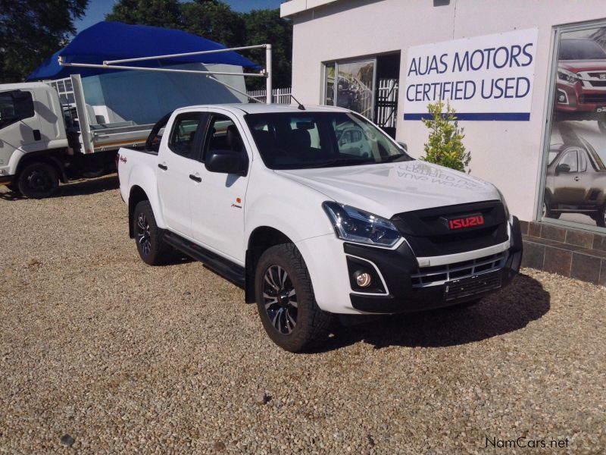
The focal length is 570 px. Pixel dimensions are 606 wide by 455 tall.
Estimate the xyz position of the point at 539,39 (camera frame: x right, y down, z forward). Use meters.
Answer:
(2.65, -2.10, 6.38)

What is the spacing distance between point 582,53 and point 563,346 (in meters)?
3.35

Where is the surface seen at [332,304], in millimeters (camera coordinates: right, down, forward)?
(190, 500, 3715)

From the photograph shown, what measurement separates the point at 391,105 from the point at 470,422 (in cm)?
891

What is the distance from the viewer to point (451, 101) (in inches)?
298

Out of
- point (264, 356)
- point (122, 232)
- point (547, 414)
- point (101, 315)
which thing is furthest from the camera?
point (122, 232)

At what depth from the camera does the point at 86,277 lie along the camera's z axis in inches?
249

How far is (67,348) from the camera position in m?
4.46

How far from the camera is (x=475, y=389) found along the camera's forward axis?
12.2 feet

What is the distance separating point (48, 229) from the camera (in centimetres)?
911

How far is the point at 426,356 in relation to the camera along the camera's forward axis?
4.19m

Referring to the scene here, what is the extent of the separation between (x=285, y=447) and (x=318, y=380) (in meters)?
0.77

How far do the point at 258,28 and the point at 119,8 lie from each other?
1253cm

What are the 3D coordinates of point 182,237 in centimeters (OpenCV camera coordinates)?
(-121, 10, 572)

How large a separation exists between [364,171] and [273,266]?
108 centimetres

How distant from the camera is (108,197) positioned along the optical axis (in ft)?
40.5

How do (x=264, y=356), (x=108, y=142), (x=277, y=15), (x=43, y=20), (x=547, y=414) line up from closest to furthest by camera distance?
(x=547, y=414) → (x=264, y=356) → (x=108, y=142) → (x=43, y=20) → (x=277, y=15)

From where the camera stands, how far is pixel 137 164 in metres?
6.50

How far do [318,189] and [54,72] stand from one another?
1424cm

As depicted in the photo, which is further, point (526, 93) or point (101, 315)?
point (526, 93)

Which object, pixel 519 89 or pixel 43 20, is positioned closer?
pixel 519 89

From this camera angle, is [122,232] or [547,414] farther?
[122,232]

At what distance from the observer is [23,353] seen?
4379mm
